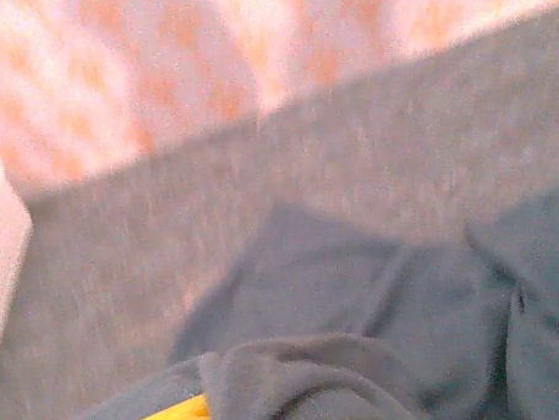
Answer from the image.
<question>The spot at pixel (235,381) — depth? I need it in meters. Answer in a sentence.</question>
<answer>The camera sees the spot at pixel (235,381) at a depth of 0.080 m.</answer>
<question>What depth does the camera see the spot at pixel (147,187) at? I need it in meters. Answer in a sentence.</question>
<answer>The spot at pixel (147,187) appears at a camera distance of 0.681 m.</answer>
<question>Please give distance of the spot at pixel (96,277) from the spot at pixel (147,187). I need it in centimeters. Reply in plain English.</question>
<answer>Straight-line distance, the spot at pixel (96,277) to the spot at pixel (147,187): 14.8 cm.</answer>
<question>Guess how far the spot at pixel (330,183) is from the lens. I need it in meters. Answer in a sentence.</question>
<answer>Relative to the camera, the spot at pixel (330,183) sits at a depth of 0.555 m.</answer>
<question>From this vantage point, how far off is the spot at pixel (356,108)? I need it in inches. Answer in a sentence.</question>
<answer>The camera sees the spot at pixel (356,108) at a depth of 24.1 in.</answer>
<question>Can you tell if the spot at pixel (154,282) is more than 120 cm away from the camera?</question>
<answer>no</answer>
